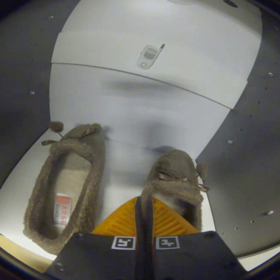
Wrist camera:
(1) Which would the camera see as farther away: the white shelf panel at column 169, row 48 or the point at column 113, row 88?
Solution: the point at column 113, row 88
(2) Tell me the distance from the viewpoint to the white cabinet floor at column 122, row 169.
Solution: 23.1 cm
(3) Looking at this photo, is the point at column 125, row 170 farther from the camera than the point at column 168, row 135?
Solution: no
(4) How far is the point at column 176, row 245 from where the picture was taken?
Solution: 5.4 cm
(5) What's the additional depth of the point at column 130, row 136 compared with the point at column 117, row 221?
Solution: 18.4 cm
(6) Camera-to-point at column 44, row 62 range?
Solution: 15.3 cm
